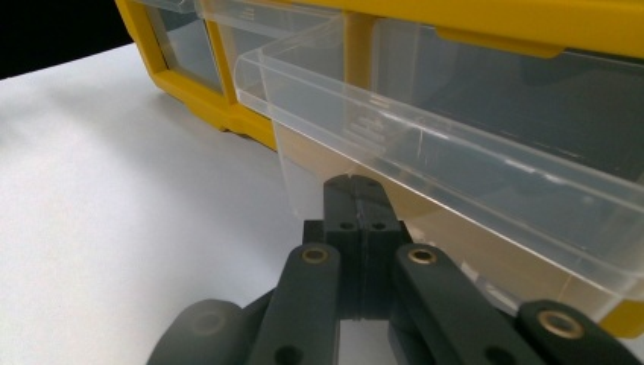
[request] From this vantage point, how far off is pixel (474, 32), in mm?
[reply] 107 mm
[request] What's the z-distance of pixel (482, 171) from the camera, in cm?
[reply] 6.7 cm
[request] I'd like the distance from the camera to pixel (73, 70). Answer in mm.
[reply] 415 mm
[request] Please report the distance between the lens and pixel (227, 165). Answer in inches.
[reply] 9.5 in
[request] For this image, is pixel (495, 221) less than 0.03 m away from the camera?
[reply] no
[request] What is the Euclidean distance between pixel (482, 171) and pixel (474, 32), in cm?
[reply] 6.4 cm
